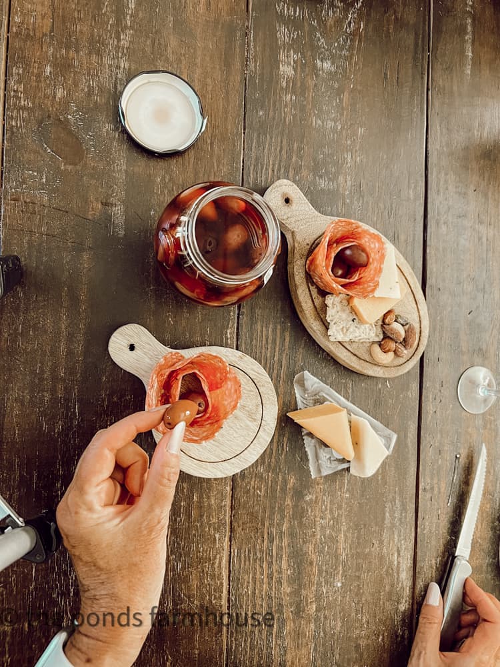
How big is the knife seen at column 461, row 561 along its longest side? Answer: 0.211 metres
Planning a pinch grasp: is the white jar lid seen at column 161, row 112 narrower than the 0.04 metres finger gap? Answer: no
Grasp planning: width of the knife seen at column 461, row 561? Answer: 0.020 metres
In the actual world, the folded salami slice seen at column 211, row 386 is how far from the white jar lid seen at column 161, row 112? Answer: 0.260 metres
